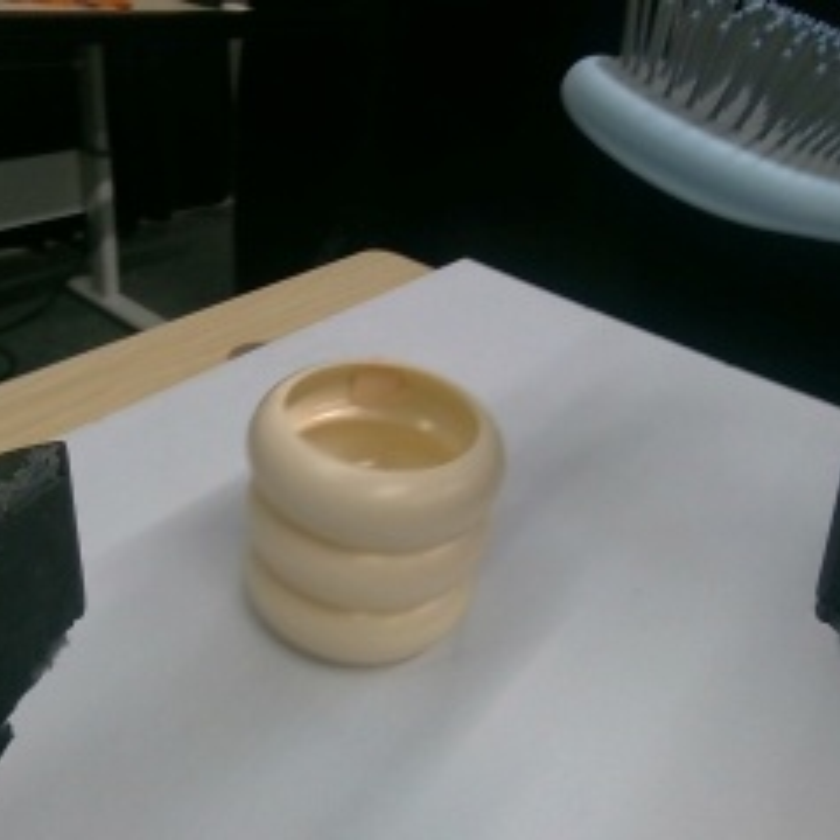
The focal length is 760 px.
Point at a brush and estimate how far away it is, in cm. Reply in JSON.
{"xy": [750, 106], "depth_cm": 18.9}
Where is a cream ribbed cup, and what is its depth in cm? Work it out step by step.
Pixel: (372, 442)
Opposite edges: (371, 663), (378, 362)
Span in the image = √((378 - 371)² + (663 - 362)²) = 301 px
Physical span ≈ 12.7 cm
Distance = focal length · physical span / span in the image = 760 · 12.7 / 301 = 32.1 cm
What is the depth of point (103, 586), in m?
0.337
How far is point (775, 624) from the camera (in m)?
0.373
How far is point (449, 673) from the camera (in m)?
0.323
